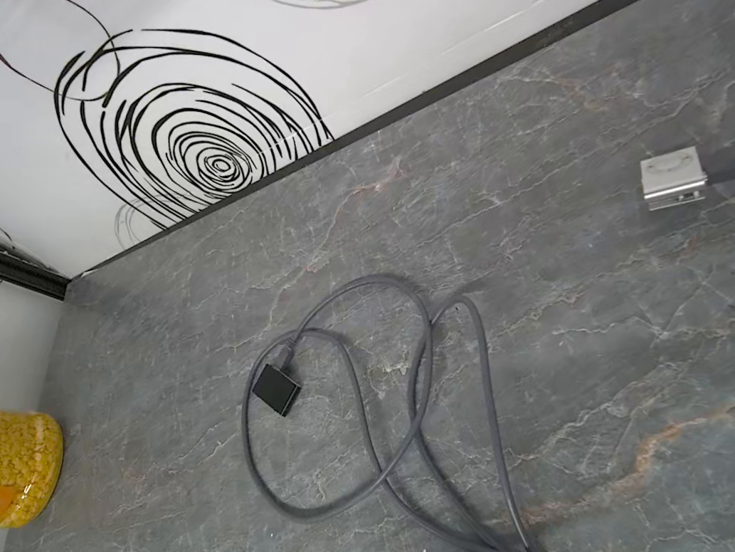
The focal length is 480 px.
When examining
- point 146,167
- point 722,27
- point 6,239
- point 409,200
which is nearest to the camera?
point 722,27

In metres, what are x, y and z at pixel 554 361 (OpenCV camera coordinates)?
(0.118, 0.051, 0.303)

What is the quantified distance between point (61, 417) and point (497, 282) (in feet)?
2.017

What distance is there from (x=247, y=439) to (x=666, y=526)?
0.320 m

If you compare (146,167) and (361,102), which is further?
(146,167)

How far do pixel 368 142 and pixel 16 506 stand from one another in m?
0.575

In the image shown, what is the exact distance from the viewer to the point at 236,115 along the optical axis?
1.722ft

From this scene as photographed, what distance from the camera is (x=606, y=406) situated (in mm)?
278

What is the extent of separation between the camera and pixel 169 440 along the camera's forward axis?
1.585 ft

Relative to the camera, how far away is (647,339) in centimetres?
28.0

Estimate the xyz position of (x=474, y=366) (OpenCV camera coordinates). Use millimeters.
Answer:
(74, 60, 332)

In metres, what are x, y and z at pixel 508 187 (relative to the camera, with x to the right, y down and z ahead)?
(0.105, -0.060, 0.370)

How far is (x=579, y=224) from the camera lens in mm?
329

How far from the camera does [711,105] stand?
311mm

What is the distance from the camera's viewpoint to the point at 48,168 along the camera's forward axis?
0.602m

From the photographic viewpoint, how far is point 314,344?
0.420 metres

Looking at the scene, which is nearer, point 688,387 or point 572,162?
point 688,387

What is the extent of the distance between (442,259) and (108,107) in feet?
1.305

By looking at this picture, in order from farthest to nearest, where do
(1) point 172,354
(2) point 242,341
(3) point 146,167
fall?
(3) point 146,167, (1) point 172,354, (2) point 242,341

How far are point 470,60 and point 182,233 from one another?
0.390 meters

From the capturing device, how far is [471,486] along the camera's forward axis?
0.301 meters

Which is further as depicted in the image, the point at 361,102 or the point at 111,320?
the point at 111,320

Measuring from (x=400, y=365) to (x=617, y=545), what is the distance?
17.3 centimetres
